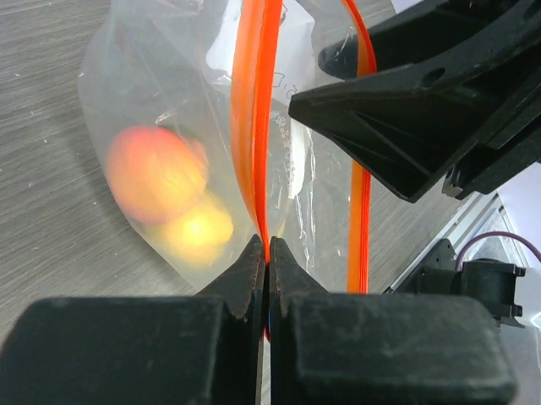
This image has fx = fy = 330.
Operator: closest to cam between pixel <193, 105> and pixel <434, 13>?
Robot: Comparing pixel <193, 105> and pixel <434, 13>, the smaller distance from the camera belongs to pixel <434, 13>.
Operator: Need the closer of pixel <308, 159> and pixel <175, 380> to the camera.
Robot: From the camera's viewpoint, the closer of pixel <308, 159> and pixel <175, 380> is pixel <175, 380>.
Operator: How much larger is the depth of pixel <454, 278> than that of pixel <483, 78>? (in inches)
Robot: The difference in camera distance, pixel <454, 278> minus pixel <483, 78>, is 14.4 inches.
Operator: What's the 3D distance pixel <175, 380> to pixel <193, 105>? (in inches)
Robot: From pixel <175, 380> to pixel <193, 105> it is 15.2 inches.
